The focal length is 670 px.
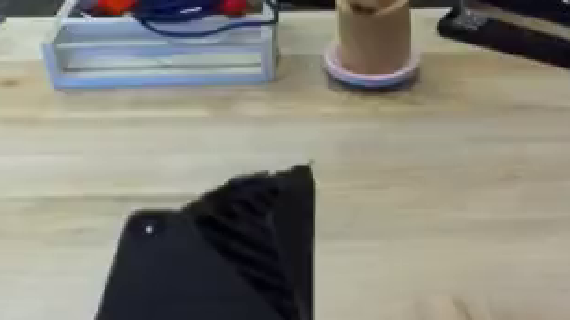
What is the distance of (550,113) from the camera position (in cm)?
50.6

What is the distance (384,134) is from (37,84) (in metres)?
0.295

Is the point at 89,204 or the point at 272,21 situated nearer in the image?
the point at 89,204

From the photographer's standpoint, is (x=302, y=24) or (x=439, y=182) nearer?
(x=439, y=182)

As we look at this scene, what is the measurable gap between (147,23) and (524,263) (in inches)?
13.68

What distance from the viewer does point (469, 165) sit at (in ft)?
1.520

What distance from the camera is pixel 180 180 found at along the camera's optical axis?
466 millimetres

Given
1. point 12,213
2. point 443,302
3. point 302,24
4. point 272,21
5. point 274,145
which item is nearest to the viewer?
point 443,302

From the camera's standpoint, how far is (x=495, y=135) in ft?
1.603

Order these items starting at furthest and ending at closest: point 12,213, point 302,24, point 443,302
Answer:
point 302,24 → point 12,213 → point 443,302

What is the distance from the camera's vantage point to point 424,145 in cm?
48.5

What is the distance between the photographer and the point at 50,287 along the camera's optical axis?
1.300 ft

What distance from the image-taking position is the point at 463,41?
1.970 ft

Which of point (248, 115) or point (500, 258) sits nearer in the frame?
point (500, 258)

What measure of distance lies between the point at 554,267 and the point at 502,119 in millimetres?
151

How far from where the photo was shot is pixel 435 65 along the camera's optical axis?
0.571m

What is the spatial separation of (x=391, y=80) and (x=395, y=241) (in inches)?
6.58

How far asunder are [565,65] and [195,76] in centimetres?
31.2

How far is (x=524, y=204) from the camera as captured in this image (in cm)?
43.0

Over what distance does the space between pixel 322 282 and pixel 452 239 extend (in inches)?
3.36

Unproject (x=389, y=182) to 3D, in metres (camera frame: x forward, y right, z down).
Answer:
(0.453, 0.071, 0.015)

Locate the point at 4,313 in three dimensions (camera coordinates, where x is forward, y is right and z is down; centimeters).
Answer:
(38.3, -15.4, 8.4)

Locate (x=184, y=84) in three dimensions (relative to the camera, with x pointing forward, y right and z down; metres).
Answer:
(0.564, -0.083, -0.064)
